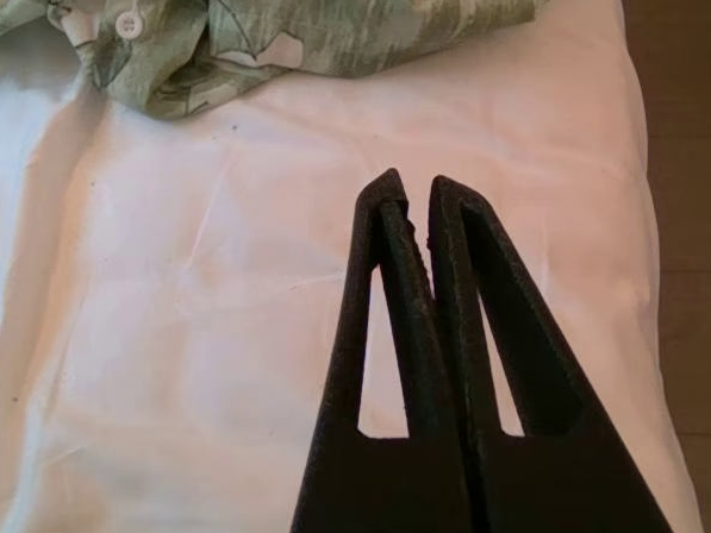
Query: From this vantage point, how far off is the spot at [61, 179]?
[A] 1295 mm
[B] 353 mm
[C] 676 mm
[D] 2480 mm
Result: [B]
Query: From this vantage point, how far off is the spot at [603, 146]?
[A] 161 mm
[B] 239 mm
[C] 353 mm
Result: [C]
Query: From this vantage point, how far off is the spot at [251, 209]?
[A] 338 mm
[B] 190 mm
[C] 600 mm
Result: [A]
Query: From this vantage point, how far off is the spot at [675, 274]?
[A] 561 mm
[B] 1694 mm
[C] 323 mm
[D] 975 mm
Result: [D]
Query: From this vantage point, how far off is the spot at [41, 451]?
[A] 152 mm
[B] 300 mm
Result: [B]
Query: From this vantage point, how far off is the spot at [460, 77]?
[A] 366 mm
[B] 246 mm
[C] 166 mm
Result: [A]
